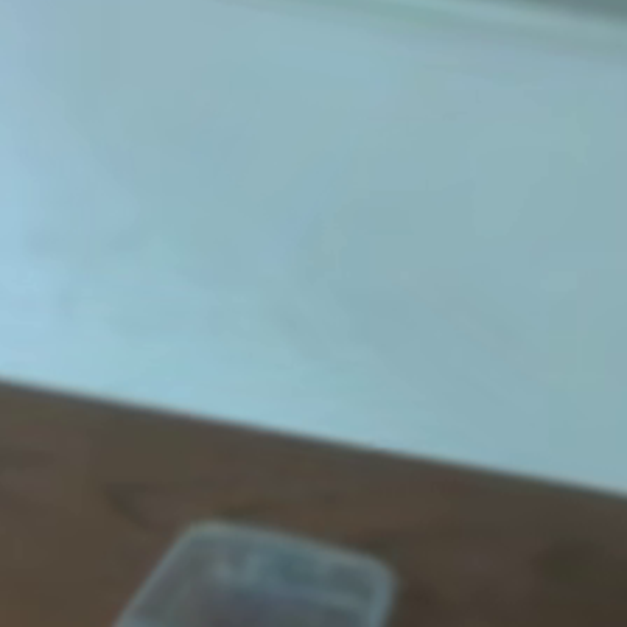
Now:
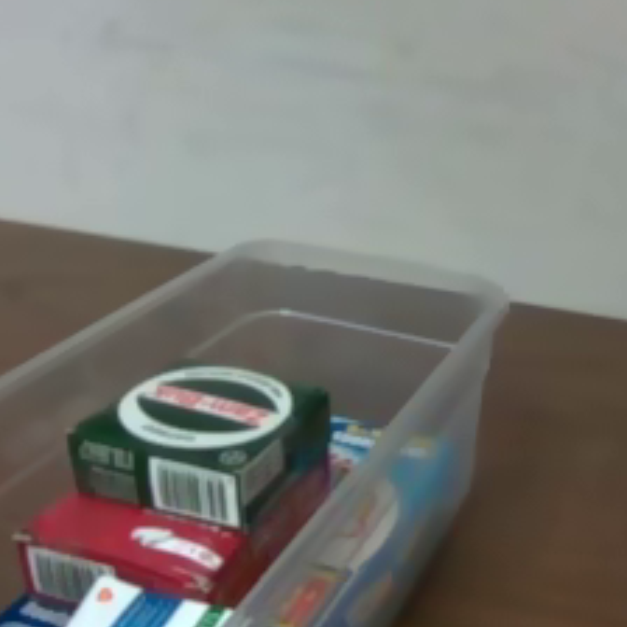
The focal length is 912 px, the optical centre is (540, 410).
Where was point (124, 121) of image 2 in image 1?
[63, 312]
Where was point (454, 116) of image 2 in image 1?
[352, 329]
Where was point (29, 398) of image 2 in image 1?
out of view
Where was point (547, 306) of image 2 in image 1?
[436, 463]
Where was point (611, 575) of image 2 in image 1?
out of view
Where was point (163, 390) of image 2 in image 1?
out of view
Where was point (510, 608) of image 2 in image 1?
out of view
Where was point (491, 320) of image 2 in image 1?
out of view
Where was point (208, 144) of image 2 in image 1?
[140, 333]
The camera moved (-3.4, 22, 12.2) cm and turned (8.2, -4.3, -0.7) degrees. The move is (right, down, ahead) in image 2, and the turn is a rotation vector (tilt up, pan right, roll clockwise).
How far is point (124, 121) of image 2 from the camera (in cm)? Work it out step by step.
Same point in image 1: (63, 312)
Lens distortion: small
Without the rotation = (63, 312) rotated by (-8.2, 4.3, 0.7) degrees = (150, 439)
Shift in y = 439 - 121 = 318 px
Pixels from centre = 439 - 410 = 29 px
Depth = (focal length · move down - pixels from centre · move ahead) / shift = (912 · 22 - 29 · 12.2) / 318 = (20064 - 353.8) / 318 = 19710.2 / 318 = 62.0 cm
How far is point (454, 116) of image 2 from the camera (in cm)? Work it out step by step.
Same point in image 1: (352, 329)
Lens distortion: small
Without the rotation = (352, 329) rotated by (-8.2, 4.3, 0.7) degrees = (423, 458)
Shift in y = 458 - 116 = 342 px
Pixels from centre = 458 - 410 = 48 px
Depth = (focal length · move down - pixels from centre · move ahead) / shift = (912 · 22 - 48 · 12.2) / 342 = (20064 - 585.6) / 342 = 19478.4 / 342 = 57.0 cm
